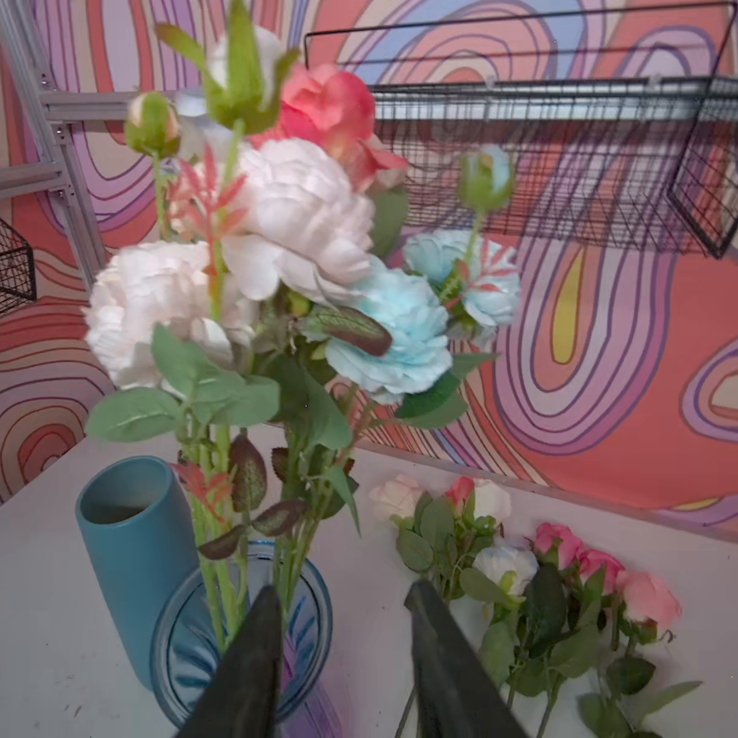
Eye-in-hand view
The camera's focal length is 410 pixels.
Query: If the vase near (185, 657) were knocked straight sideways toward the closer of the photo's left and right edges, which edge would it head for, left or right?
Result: Left.
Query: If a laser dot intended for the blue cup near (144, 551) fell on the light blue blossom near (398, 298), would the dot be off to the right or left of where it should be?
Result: Right.
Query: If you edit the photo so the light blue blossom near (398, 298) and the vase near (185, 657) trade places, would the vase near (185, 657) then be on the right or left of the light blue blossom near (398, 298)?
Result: Right.
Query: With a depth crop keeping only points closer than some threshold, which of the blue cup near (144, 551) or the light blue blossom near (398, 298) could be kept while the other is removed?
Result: The light blue blossom.
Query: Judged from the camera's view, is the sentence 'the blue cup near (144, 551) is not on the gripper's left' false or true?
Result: False.
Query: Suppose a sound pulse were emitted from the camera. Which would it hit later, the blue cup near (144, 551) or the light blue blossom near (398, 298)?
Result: The blue cup.
